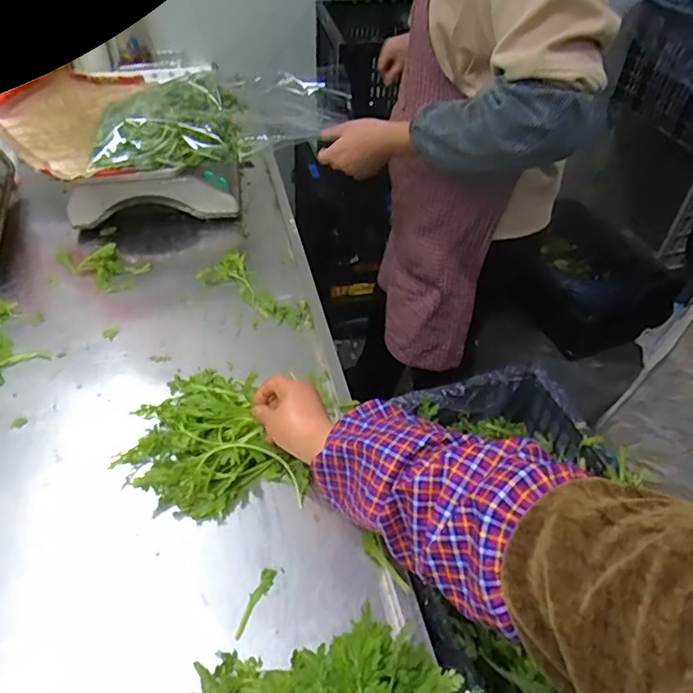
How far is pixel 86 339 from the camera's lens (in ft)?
2.624

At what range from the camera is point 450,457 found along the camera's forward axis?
1.343 feet

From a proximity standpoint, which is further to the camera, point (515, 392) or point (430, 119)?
point (515, 392)

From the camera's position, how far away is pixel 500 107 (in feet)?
2.138

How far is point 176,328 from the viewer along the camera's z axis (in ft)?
2.652

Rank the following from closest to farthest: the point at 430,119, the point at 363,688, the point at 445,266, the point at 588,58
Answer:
the point at 363,688 → the point at 588,58 → the point at 430,119 → the point at 445,266

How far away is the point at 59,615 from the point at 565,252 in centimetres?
260.0

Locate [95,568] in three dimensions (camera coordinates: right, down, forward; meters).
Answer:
(-0.258, 0.228, 0.567)

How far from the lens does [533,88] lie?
0.625 m

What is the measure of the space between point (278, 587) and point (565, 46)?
0.652 metres

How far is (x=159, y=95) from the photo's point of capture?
955 mm

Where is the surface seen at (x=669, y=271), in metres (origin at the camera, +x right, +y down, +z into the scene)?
(1.339, -0.311, 2.283)

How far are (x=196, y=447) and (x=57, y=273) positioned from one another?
0.485 meters

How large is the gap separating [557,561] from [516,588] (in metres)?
0.048

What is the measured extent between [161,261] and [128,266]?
53mm

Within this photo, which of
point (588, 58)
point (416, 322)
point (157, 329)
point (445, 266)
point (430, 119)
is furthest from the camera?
point (416, 322)

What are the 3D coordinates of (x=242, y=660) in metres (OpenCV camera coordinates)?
(-0.094, 0.283, 0.497)

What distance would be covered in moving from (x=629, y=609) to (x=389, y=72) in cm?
122.5

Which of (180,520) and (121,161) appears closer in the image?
(180,520)

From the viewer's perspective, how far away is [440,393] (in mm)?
893

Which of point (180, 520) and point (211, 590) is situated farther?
point (180, 520)

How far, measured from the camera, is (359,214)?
5.412ft

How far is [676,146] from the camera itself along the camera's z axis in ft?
6.277
